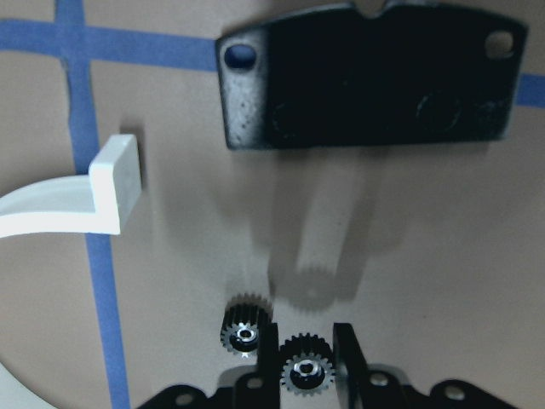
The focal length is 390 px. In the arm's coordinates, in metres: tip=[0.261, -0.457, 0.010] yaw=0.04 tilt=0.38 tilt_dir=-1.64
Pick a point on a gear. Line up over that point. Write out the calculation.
Gear: pixel (304, 373)
Going straight down, the gripper lands at: (305, 347)
Offset right in the image ~ -0.001 m
Offset up in the image ~ 0.000 m
Image right, in the arm's axes = (cos(yaw), sin(yaw)) = (cos(0.04), sin(0.04)) = (0.999, 0.040)
Image up, in the arm's axes = (-sin(yaw), cos(yaw)) = (-0.040, 0.999)
Move = offset right * image right + offset up * image up = -0.001 * (0.999, 0.040) + 0.000 * (-0.040, 0.999) = (-0.001, 0.000) m
Target = tip + move = (0.261, -0.457) + (-0.001, 0.000) = (0.260, -0.457) m
Length of the move = sqrt((-0.001)**2 + 0.000**2) = 0.001 m
Already lined up (within 0.02 m)? 0.001 < 0.02, so yes
